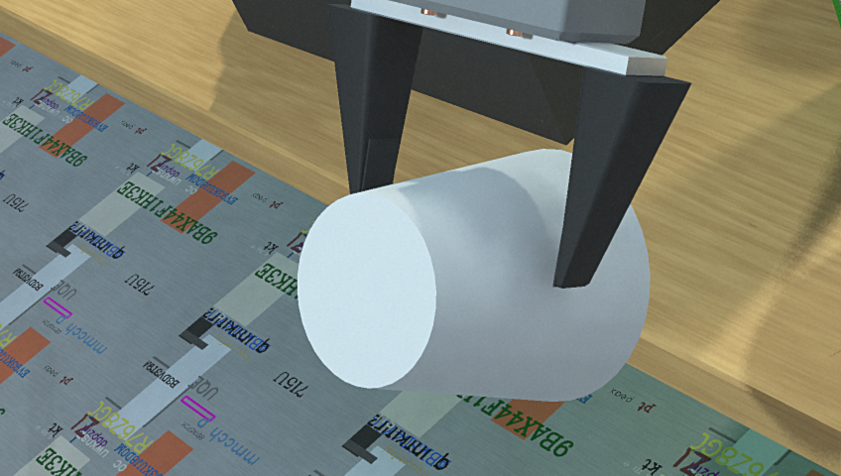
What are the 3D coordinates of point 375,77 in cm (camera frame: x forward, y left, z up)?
(62.8, 1.4, 4.9)

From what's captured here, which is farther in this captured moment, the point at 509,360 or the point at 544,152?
the point at 544,152

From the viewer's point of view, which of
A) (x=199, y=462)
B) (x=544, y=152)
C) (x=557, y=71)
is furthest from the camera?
(x=199, y=462)

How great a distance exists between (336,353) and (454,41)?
39.2 centimetres

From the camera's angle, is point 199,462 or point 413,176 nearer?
point 413,176

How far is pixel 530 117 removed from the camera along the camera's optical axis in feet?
3.156

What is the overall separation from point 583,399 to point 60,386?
0.632 meters

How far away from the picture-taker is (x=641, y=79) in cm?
55.9

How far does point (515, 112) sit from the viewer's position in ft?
3.182

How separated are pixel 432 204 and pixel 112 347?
170.2 centimetres

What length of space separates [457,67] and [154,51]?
0.251 m

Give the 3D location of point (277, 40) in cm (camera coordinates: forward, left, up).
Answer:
(112.1, 7.9, 10.9)

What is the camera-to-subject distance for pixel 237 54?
3.700 ft

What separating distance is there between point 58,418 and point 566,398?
1615mm

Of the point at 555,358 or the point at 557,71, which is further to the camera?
the point at 557,71

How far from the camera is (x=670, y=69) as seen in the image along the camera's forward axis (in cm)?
96.8

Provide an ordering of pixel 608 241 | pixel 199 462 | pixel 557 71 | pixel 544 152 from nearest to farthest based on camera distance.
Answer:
pixel 608 241
pixel 544 152
pixel 557 71
pixel 199 462

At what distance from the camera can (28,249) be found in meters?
2.456

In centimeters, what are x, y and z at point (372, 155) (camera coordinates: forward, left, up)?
(63.4, 1.5, 2.6)

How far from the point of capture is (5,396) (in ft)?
7.392

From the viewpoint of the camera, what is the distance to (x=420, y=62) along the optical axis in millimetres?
1009

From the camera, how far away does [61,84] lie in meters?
2.723

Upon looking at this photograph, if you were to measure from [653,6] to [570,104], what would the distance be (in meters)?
0.064
